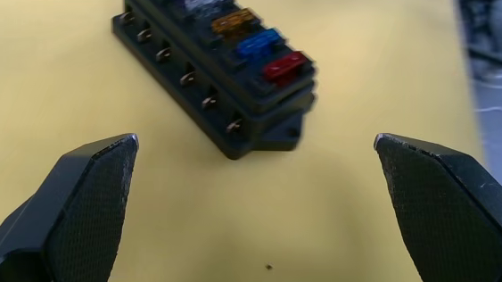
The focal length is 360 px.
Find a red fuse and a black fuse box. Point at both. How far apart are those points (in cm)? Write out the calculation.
Red fuse: at (281, 71), depth ≈ 14.1 cm
Black fuse box: at (229, 70), depth ≈ 14.1 cm
Gap in the image plane ≈ 2.0 cm
Depth gap = 14.1 - 14.1 = 0.0 cm
Total distance = √(gap in the image plane² + depth gap²) = √(2.0² + 0.0²) = 2.0 cm
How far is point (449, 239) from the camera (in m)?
0.069
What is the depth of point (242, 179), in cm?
14.5
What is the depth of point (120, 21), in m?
0.176
